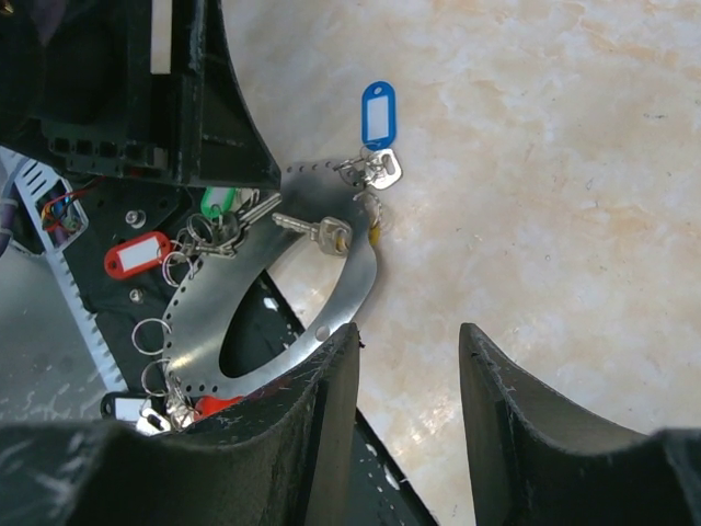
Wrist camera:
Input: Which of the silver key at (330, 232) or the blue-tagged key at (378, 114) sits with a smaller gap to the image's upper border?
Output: The blue-tagged key.
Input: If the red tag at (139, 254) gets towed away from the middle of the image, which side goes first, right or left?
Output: Left.
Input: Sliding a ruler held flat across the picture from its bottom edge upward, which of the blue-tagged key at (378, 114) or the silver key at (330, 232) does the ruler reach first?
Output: The silver key.
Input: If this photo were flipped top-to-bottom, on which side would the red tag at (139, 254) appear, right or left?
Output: Left.
